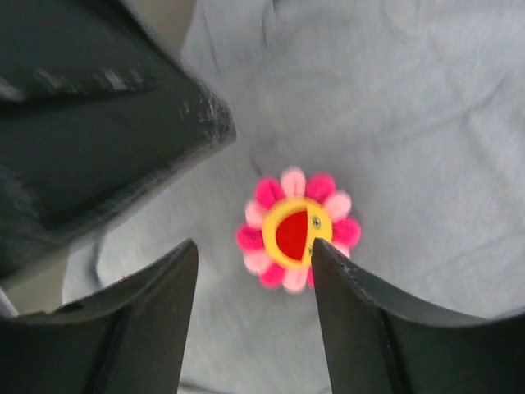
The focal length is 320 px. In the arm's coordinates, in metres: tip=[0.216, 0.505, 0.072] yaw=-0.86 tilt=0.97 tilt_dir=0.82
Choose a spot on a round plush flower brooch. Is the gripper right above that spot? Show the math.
Round plush flower brooch: at (294, 211)
Where the gripper would land: (263, 240)
Offset right in the image ~ 0.017 m
Offset up in the image ~ 0.017 m
Image right, in the arm's axes = (cos(yaw), sin(yaw)) = (cos(-0.86), sin(-0.86)) = (0.652, -0.758)
Image up, in the arm's axes = (-sin(yaw), cos(yaw)) = (0.758, 0.652)
Move = offset right * image right + offset up * image up = 0.017 * (0.652, -0.758) + 0.017 * (0.758, 0.652) = (0.024, -0.002) m
New position = tip + move = (0.216, 0.505) + (0.024, -0.002) = (0.240, 0.503) m
Length of the move = sqrt(0.024**2 + (-0.002)**2) = 0.024 m
Lined up (within 0.02 m)? 0.024 >= 0.02, so no
